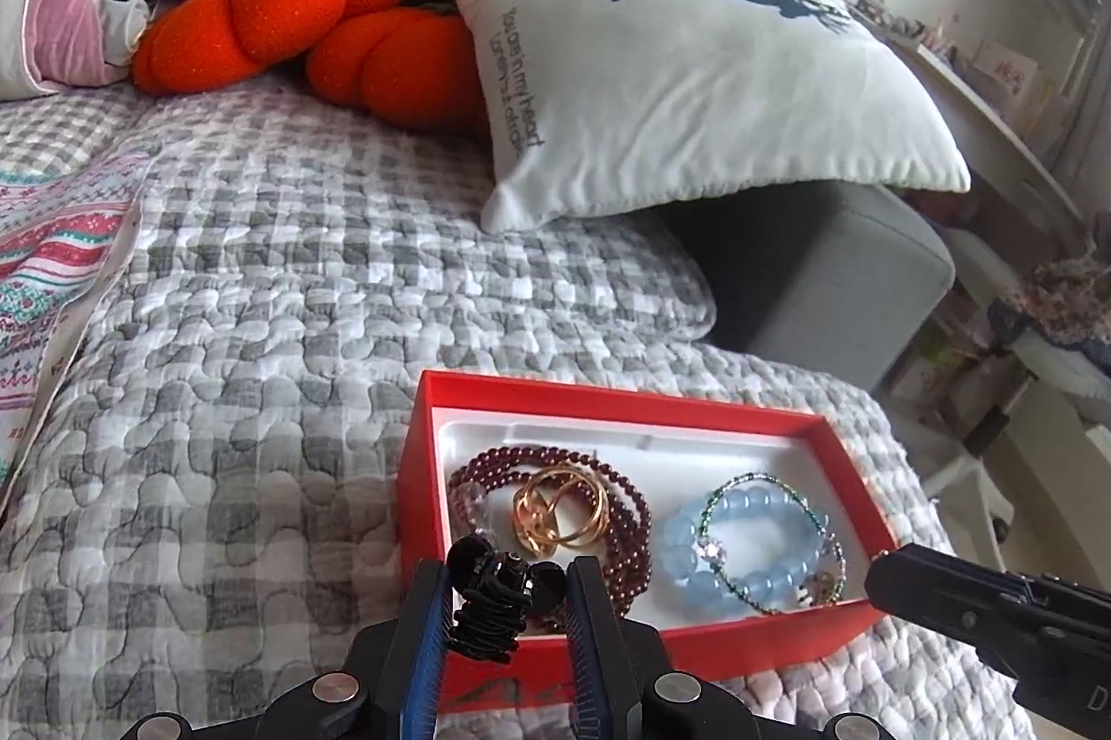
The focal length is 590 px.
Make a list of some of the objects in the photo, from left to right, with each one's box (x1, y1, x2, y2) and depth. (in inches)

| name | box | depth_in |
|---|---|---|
| orange plush cushion | [305, 7, 435, 107] | 20.0 |
| orange plush cushion | [361, 15, 483, 134] | 18.6 |
| red box | [397, 371, 896, 711] | 7.6 |
| gold ring | [513, 464, 610, 558] | 6.8 |
| light blue bead bracelet | [652, 472, 846, 618] | 7.6 |

